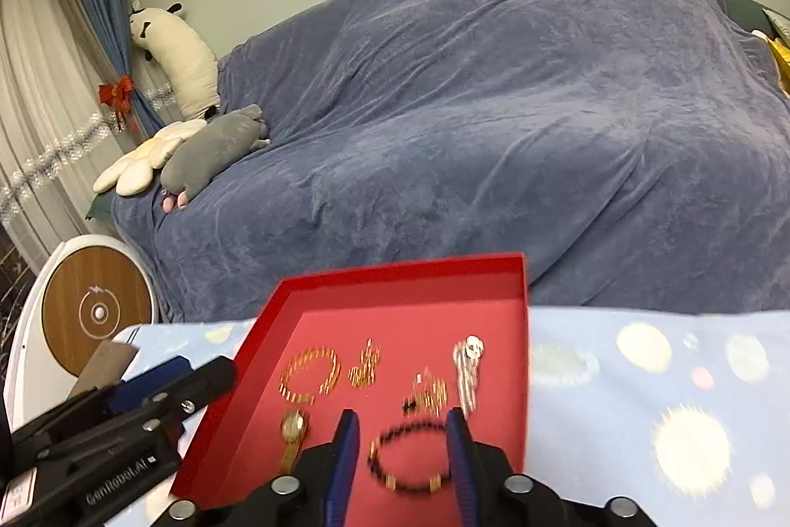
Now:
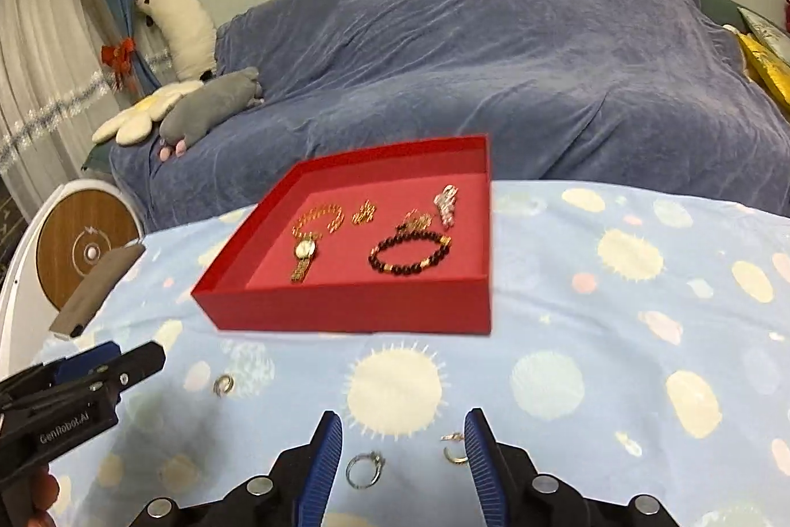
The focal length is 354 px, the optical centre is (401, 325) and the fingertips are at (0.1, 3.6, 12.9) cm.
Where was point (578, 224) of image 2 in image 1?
[637, 399]
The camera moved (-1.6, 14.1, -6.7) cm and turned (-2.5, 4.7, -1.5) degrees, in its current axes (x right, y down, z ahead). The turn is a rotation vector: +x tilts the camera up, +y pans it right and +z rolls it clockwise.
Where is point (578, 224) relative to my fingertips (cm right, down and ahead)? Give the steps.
Same point in image 1: (637, 399)
Lens distortion: too large to triangulate
Depth ≈ 28.8 cm
Right of the camera ≈ 16.3 cm
Down from the camera ≈ -9.3 cm
From the fingertips = (right, down, depth) - fingertips = (16.3, -9.3, 28.8) - (0.1, 3.6, 12.9) = (16.2, -12.9, 15.9) cm
Would closing now pinch that exact spot? no
